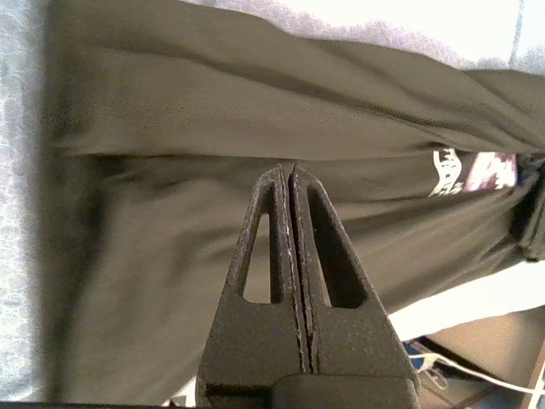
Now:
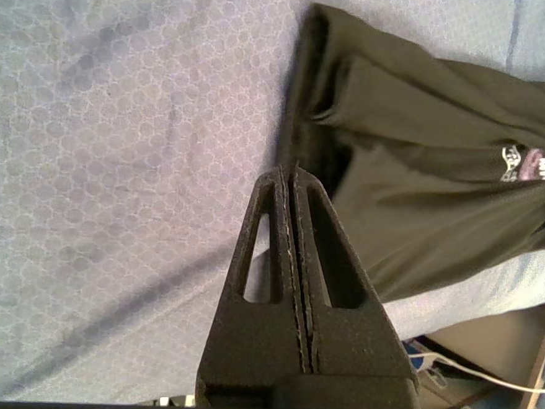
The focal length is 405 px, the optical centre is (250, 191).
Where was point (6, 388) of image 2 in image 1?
[10, 388]
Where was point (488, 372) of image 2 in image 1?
[488, 372]
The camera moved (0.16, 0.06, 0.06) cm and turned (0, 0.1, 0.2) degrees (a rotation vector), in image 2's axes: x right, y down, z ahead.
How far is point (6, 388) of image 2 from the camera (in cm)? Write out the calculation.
Same point in image 1: (10, 388)
Lens distortion: small
Without the rotation = (10, 388) rotated by (0, -0.1, -0.2) degrees = (10, 389)
Disparity in x = 10 - 6 = 4 px, too small to triangulate
Estimated depth ~ 18.6 cm
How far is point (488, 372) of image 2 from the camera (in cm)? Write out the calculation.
Same point in image 1: (488, 372)
Lens distortion: small
Without the rotation = (488, 372) rotated by (0, -0.1, -0.2) degrees = (488, 371)
Disparity in y = 371 - 372 = -1 px, too small to triangulate
Estimated depth ~ 115.8 cm
